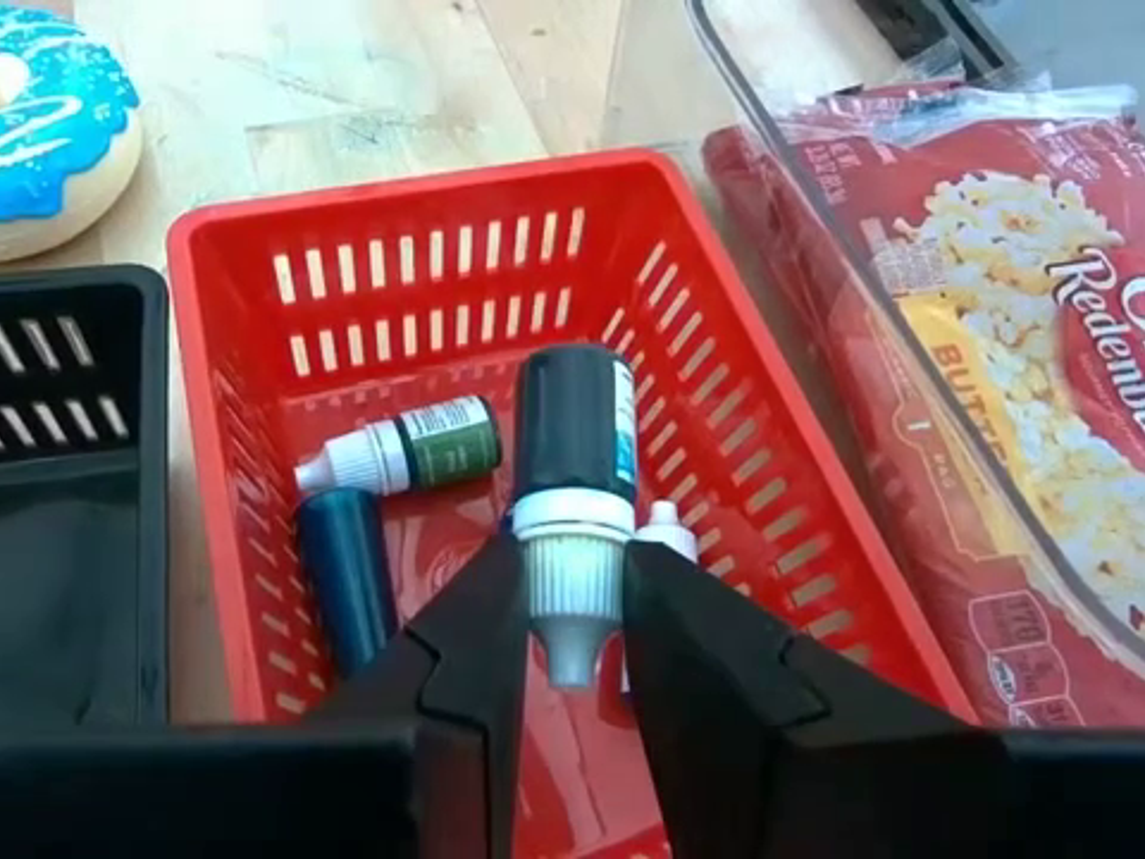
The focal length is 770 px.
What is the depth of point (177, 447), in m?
0.19
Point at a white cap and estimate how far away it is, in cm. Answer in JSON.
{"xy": [573, 583], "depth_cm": 10.4}
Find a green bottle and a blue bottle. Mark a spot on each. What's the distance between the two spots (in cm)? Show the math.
Green bottle: at (435, 442), depth ≈ 18.2 cm
Blue bottle: at (347, 569), depth ≈ 16.8 cm
Gap across the image ≈ 3.3 cm
Depth gap = 18.2 − 16.8 = 1.4 cm
Total distance = √(gap across the image² + depth gap²) = √(3.3² + 1.4²) = 3.6 cm
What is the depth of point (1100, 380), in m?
0.18
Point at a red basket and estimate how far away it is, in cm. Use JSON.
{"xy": [731, 466], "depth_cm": 17.5}
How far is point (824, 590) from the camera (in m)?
0.15
